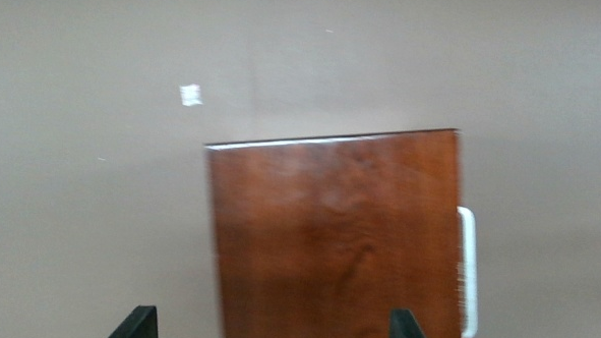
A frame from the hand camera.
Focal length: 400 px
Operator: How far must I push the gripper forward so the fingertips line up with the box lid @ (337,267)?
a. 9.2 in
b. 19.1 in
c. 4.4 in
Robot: a.
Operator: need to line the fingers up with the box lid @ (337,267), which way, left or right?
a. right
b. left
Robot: a.
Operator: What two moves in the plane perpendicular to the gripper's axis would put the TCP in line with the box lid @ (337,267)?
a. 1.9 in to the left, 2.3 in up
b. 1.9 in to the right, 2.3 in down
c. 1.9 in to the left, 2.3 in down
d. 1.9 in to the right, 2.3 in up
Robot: b.
